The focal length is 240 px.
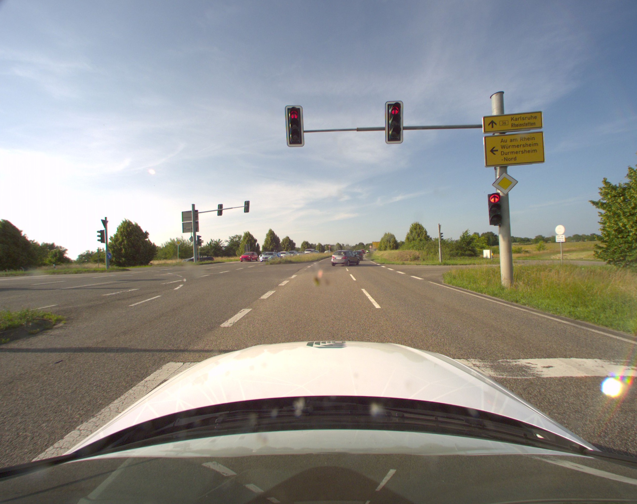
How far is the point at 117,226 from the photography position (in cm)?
3872

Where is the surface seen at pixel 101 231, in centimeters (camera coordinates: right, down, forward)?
(-1950, -167, 2095)

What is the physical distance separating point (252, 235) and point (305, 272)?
54.7 m

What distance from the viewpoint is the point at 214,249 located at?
247 feet

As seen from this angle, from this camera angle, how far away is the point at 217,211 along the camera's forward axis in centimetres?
2888

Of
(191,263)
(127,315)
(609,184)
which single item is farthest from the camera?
(191,263)

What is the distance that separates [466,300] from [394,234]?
183 feet

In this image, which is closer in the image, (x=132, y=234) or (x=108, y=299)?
(x=108, y=299)

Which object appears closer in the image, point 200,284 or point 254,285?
point 254,285

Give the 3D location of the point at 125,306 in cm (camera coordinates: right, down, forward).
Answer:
(-564, 158, 681)

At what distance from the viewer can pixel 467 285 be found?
9599mm

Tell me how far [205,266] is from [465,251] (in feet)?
99.1

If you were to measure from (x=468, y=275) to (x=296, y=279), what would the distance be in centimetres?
835

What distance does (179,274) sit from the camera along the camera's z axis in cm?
1736

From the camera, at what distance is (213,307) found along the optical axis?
6.58 meters

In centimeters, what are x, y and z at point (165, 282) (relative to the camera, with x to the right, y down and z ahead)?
(-800, 162, 1213)

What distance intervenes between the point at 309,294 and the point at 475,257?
27.3 metres

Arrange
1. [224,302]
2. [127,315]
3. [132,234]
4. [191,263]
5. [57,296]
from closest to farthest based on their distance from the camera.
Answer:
[127,315], [224,302], [57,296], [191,263], [132,234]

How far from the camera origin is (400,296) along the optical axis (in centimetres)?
784

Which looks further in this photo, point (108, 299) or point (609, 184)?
point (609, 184)

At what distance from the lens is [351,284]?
35.6ft

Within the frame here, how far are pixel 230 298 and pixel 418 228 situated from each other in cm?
4267

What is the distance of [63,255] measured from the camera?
57177 mm
